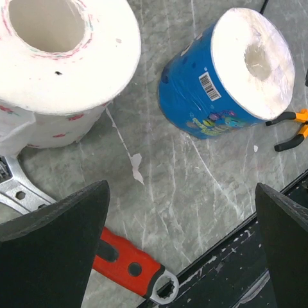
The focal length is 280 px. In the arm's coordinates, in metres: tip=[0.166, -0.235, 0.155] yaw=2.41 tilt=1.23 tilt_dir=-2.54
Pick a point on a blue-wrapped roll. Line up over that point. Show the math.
Blue-wrapped roll: at (226, 74)
Going straight down, the gripper lands at: (103, 206)
Gap right in the picture: about 0.062 m
Gap up in the picture: about 0.109 m
Picture right, in the arm's axes = (cos(yaw), sin(yaw)) = (cos(2.41), sin(2.41)) = (-0.744, 0.668)
Picture up, in the arm's axes = (-sin(yaw), cos(yaw)) = (-0.668, -0.744)
Move = gap right * picture right + gap up * picture up = 0.062 * (-0.744, 0.668) + 0.109 * (-0.668, -0.744) = (-0.119, -0.040) m
Goal = tip + move = (0.166, -0.235) + (-0.119, -0.040) = (0.047, -0.275) m
Length of the move = sqrt((-0.119)^2 + (-0.040)^2) = 0.126 m
Lined up before the move (within 0.02 m)? 0.126 >= 0.02, so no
